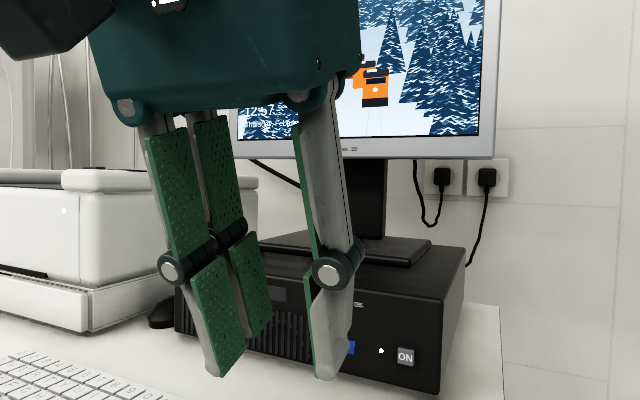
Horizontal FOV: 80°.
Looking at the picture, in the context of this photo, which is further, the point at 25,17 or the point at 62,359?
the point at 62,359

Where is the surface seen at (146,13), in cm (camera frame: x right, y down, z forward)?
(-6.7, -7.3, 15.0)

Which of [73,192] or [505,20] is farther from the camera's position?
[505,20]

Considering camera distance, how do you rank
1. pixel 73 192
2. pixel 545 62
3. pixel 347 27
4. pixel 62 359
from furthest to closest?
pixel 545 62, pixel 73 192, pixel 62 359, pixel 347 27

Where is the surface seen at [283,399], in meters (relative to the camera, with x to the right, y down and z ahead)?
(-0.035, 0.190, 0.366)

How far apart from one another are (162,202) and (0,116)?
111.7 centimetres

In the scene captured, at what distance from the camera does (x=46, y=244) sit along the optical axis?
20.74 inches

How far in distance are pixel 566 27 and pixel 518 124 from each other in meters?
0.207

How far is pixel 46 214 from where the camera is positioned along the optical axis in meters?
0.524

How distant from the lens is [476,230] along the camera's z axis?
0.862m

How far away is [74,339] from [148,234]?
16.0cm

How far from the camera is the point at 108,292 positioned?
0.512 metres

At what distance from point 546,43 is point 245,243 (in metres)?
0.832

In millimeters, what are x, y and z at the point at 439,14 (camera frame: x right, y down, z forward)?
(159, -247, 513)

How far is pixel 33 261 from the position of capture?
540mm

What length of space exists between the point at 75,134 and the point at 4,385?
1.284 meters

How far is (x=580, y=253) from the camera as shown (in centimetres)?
78.3

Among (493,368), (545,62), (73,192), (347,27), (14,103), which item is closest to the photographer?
(347,27)

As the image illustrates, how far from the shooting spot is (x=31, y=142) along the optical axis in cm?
106.5

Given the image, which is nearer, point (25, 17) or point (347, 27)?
point (25, 17)

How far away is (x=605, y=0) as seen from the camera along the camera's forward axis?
75.2cm

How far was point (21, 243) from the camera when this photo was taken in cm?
55.0

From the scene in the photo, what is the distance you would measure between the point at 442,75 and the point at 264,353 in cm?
41.8
